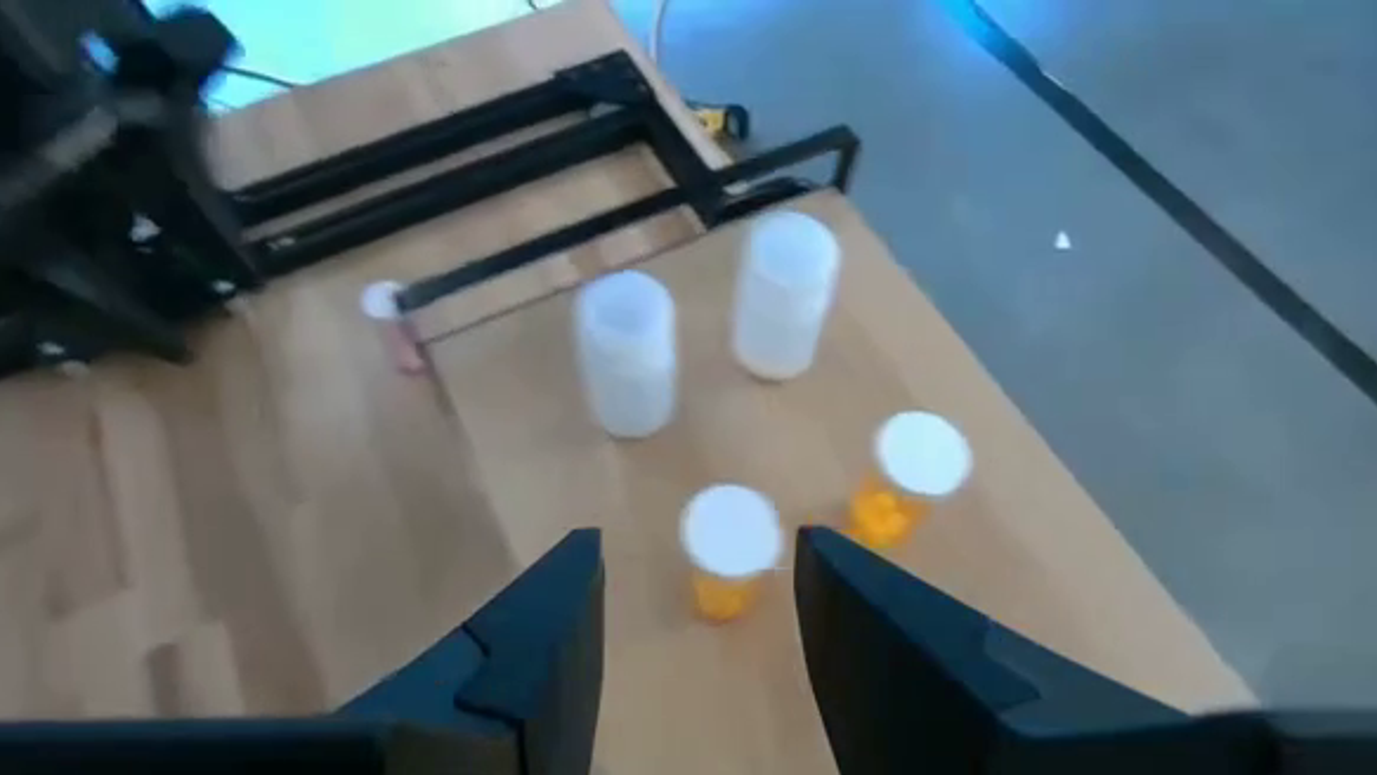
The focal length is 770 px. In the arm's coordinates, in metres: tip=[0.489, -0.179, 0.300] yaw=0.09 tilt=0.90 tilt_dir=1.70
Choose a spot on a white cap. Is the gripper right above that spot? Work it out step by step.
White cap: pixel (731, 523)
Where the gripper would land: (695, 735)
Error right in the image ≈ 0.010 m
Error up in the image ≈ 0.045 m
Image right, in the arm's axes = (cos(yaw), sin(yaw)) = (cos(0.09), sin(0.09)) = (0.996, 0.090)
Image up, in the arm's axes = (-sin(yaw), cos(yaw)) = (-0.090, 0.996)
Move = error right · image right + error up · image up = 0.010 · (0.996, 0.090) + 0.045 · (-0.090, 0.996) = (0.006, 0.046) m
Target = tip + move = (0.489, -0.179) + (0.006, 0.046) = (0.495, -0.133) m
Distance to move = √(0.006² + 0.046²) = 0.046 m
Lined up (within 0.02 m)? 0.046 ≥ 0.02, so no
